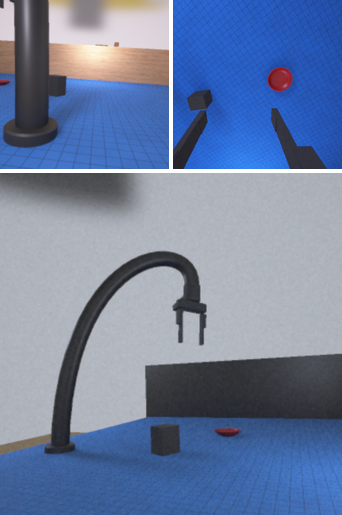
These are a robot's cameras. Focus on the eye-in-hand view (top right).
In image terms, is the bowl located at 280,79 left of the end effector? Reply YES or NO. NO
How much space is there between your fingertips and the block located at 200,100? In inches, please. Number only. 12.7
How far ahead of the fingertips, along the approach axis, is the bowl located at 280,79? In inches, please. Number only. 12.7
